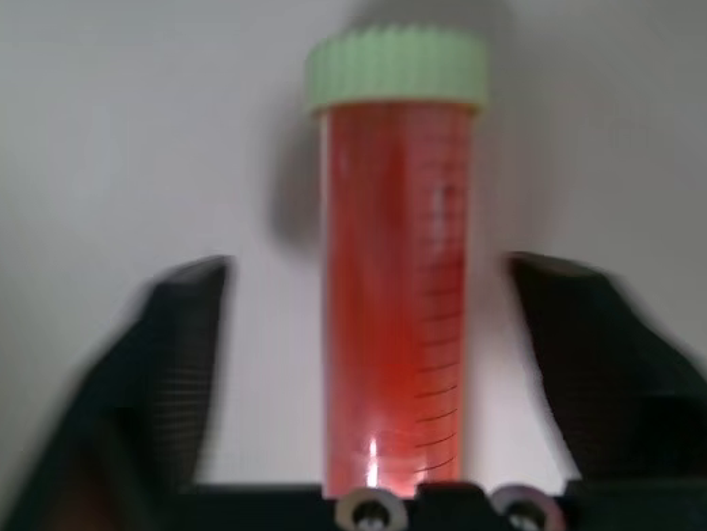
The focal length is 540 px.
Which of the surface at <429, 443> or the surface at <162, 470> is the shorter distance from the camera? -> the surface at <162, 470>
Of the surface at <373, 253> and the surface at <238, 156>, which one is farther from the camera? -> the surface at <238, 156>
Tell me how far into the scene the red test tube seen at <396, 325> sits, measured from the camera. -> 0.103 m
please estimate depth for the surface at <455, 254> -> 0.105 m
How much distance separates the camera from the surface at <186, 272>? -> 0.091 m
